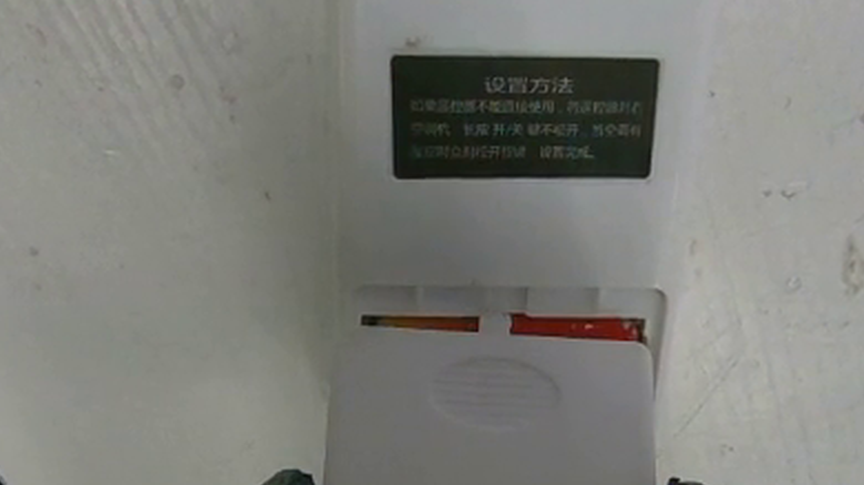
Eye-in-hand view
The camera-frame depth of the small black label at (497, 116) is 0.134 m.
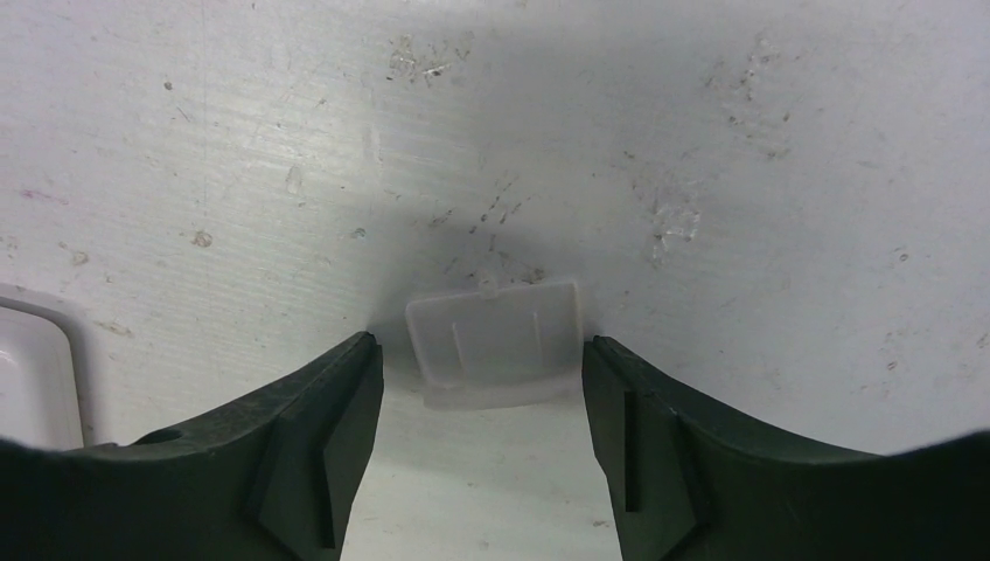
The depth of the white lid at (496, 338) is 0.149 m.
